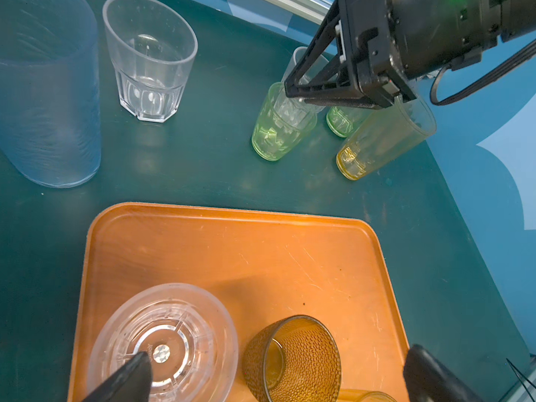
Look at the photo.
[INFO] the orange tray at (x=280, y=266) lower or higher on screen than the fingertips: Higher
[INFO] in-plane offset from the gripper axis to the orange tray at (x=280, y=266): Right by 0.008 m, then down by 0.103 m
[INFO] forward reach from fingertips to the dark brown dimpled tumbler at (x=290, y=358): 0.108 m
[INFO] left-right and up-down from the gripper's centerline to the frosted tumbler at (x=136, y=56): Left by 0.125 m, then up by 0.107 m
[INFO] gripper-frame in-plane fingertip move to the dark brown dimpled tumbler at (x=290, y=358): Right by 0.017 m, then down by 0.150 m
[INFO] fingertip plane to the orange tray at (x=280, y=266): 0.189 m
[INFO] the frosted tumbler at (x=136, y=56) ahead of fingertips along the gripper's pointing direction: 0.205 m
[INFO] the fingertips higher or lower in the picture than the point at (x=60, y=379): Higher
